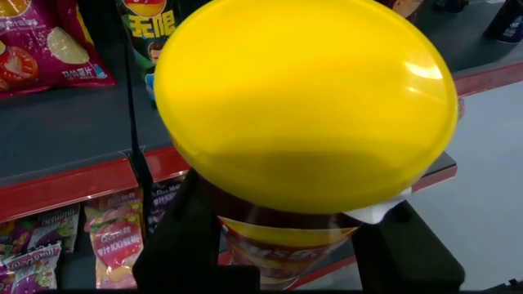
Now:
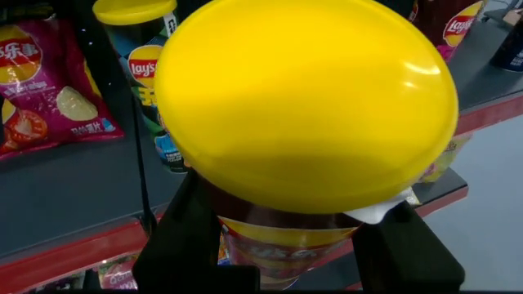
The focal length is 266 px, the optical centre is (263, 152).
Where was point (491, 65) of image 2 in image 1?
[484, 37]
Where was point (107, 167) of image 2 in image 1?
[98, 110]
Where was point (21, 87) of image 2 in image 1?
[11, 23]
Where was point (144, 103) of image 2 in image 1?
[134, 34]
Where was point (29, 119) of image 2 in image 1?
[19, 57]
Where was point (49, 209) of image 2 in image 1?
[38, 144]
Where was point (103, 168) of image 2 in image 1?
[93, 111]
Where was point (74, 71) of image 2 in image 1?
[66, 14]
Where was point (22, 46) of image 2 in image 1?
out of view
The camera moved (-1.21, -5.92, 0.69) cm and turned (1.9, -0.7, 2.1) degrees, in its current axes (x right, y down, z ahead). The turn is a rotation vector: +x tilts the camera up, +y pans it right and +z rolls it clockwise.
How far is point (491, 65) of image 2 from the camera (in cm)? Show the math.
Match in image 1: (484, 37)
Lens distortion: small
Corrected for the turn = (484, 37) rotated by (-1.9, 0.7, -2.1) degrees = (482, 38)
Disparity in y = 38 - 65 = -27 px
Pixels from centre = 38 - 152 = -114 px
Depth = (focal length * move down - pixels from centre * move ahead) / disparity = (266 * (-5.92) - (-114) * 0.69) / (-27) = (-1574.72 - (-78.66)) / (-27) = -1496.06 / (-27) = 55.4 cm
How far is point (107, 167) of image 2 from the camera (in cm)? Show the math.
Match in image 1: (98, 110)
Lens distortion: small
Corrected for the turn = (98, 110) rotated by (-1.9, 0.7, -2.1) degrees = (102, 125)
Disparity in y = 125 - 167 = -42 px
Pixels from centre = 125 - 152 = -27 px
Depth = (focal length * move down - pixels from centre * move ahead) / disparity = (266 * (-5.92) - (-27) * 0.69) / (-42) = (-1574.72 - (-18.63)) / (-42) = -1556.09 / (-42) = 37.0 cm
